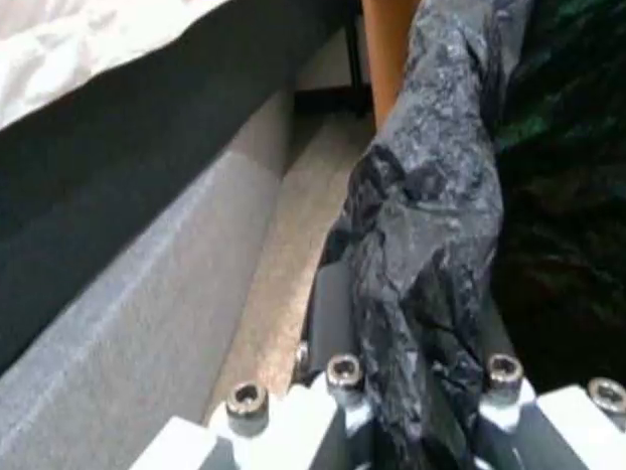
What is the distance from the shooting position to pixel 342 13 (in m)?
1.04

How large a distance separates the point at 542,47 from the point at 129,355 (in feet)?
1.26

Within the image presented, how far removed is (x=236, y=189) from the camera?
27.35 inches

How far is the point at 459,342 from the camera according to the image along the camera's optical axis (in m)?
0.10

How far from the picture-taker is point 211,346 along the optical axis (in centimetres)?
59.6

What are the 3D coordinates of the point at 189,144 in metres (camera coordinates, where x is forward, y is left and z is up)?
(0.565, 0.136, 0.076)

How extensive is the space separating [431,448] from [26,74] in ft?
1.10

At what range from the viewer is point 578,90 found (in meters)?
0.18

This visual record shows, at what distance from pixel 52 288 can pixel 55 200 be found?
0.05 m

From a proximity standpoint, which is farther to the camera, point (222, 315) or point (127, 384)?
point (222, 315)

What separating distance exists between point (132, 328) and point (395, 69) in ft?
2.06

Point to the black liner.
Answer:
(428, 227)

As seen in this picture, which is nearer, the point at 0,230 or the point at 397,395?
the point at 397,395

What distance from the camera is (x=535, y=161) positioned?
0.20m

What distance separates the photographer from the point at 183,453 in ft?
0.27

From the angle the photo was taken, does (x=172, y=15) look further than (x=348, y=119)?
No

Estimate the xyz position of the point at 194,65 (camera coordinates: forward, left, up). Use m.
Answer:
(0.557, 0.129, 0.139)

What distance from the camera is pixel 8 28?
1.026ft
